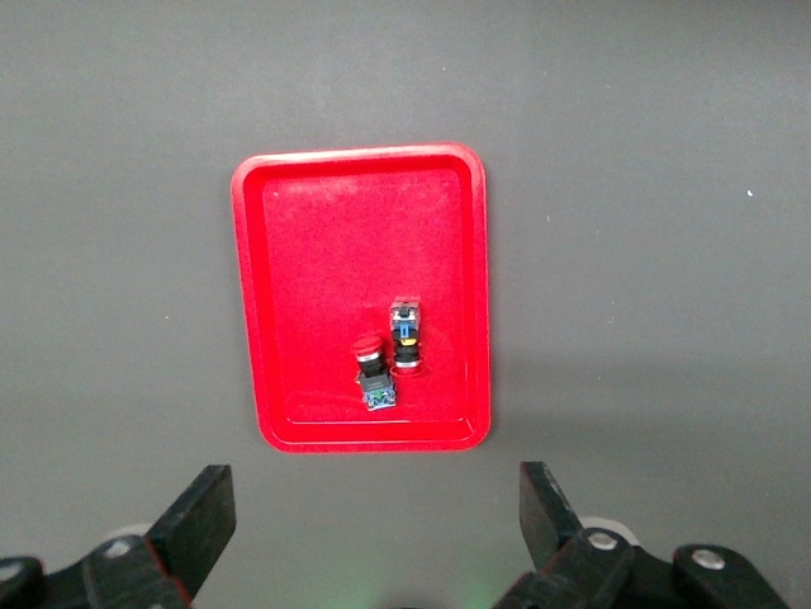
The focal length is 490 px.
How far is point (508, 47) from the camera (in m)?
0.496
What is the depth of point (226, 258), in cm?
56.0
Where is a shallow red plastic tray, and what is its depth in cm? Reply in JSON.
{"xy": [345, 231], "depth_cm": 54.5}
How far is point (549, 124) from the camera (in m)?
0.507
